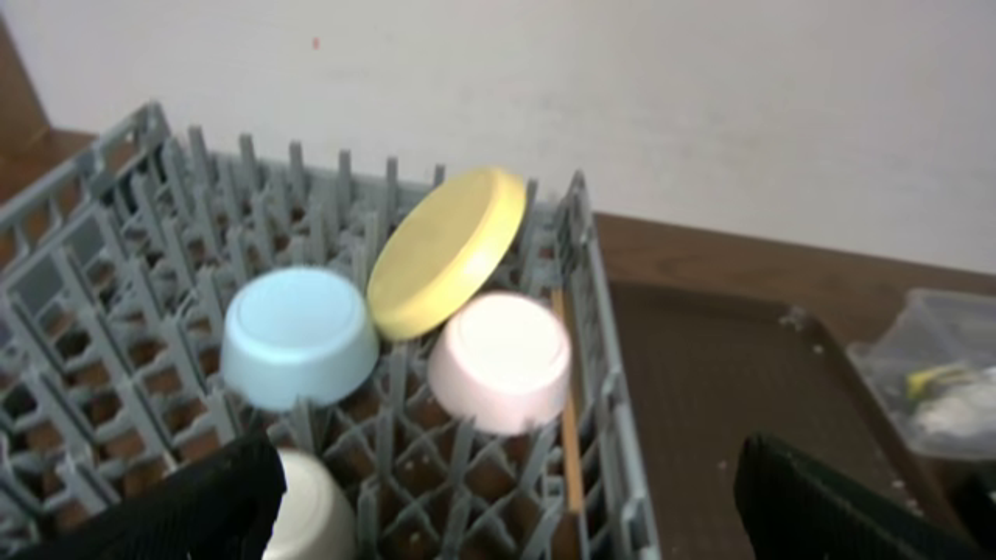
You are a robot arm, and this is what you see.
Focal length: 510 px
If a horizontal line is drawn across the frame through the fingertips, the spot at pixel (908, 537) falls below it.
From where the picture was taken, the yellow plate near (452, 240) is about 39.9 centimeters away.
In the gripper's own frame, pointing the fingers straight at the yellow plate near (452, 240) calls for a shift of 3.9 centimeters to the left and 7.5 centimeters down.
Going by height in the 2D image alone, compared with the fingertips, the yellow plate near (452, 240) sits higher.
